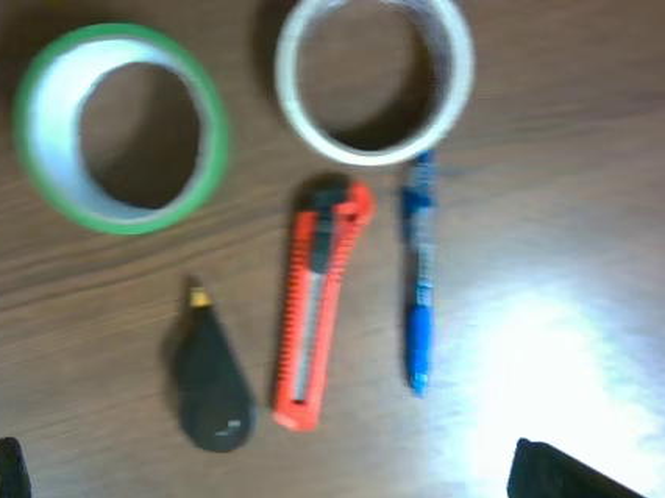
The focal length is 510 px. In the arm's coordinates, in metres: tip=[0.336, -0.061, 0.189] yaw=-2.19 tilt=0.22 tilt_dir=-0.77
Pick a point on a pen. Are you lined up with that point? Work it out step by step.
Pen: at (419, 192)
Spot straight below the gripper: (263, 268)
Offset right in the image: about 0.083 m
Offset up in the image: about 0.043 m
Image right, in the arm's axes = (cos(yaw), sin(yaw)) = (cos(-2.19), sin(-2.19)) = (-0.580, -0.814)
Image up, in the arm's axes = (-sin(yaw), cos(yaw)) = (0.814, -0.580)
Move = offset right * image right + offset up * image up = 0.083 * (-0.580, -0.814) + 0.043 * (0.814, -0.580) = (-0.013, -0.093) m
Target = tip + move = (0.336, -0.061) + (-0.013, -0.093) = (0.323, -0.154) m
Length of the move = sqrt((-0.013)^2 + (-0.093)^2) = 0.094 m
Lined up (within 0.02 m)? 0.094 >= 0.02, so no
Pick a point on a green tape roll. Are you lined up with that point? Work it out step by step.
Green tape roll: at (96, 49)
Spot straight below the gripper: (263, 268)
Offset right in the image: about -0.076 m
Offset up in the image: about 0.107 m
Image right, in the arm's axes = (cos(yaw), sin(yaw)) = (cos(-2.19), sin(-2.19)) = (-0.580, -0.814)
Image up, in the arm's axes = (-sin(yaw), cos(yaw)) = (0.814, -0.580)
Move = offset right * image right + offset up * image up = -0.076 * (-0.580, -0.814) + 0.107 * (0.814, -0.580) = (0.131, 0.000) m
Target = tip + move = (0.336, -0.061) + (0.131, 0.000) = (0.467, -0.061) m
Length of the move = sqrt(0.131^2 + 0.000^2) = 0.131 m
Lined up (within 0.02 m)? 0.131 >= 0.02, so no
